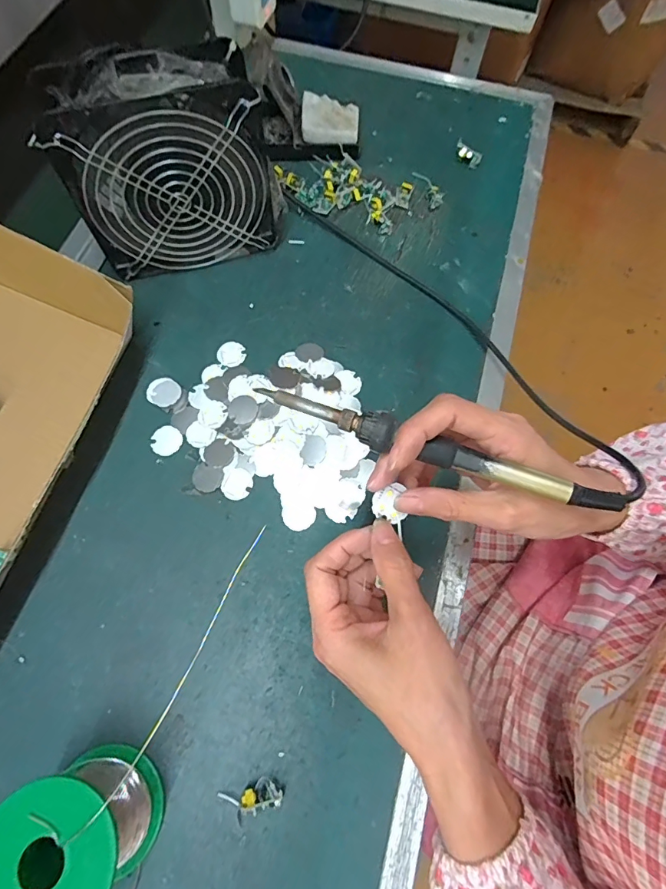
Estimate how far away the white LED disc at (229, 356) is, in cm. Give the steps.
Opposite edges: (216, 355), (246, 355)
Real span ≈ 2.7 cm
Apparent span = 246 - 216 = 30 px
Focal length ≈ 450 px
Depth = focal length · real span / apparent span = 450 · 2.7 / 30 = 40.5 cm
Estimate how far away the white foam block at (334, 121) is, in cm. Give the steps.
Opposite edges: (301, 118), (359, 118)
Real span ≈ 6.1 cm
Apparent span = 359 - 301 = 58 px
Depth = focal length · real span / apparent span = 450 · 6.1 / 58 = 47.3 cm
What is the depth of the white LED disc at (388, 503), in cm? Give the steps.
Opposite edges: (393, 483), (393, 525)
Real span ≈ 2.5 cm
Apparent span = 525 - 483 = 42 px
Depth = focal length · real span / apparent span = 450 · 2.5 / 42 = 26.8 cm
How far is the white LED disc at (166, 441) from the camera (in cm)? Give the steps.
Opposite edges: (150, 439), (183, 439)
Real span ≈ 2.6 cm
Apparent span = 183 - 150 = 33 px
Depth = focal length · real span / apparent span = 450 · 2.6 / 33 = 35.5 cm
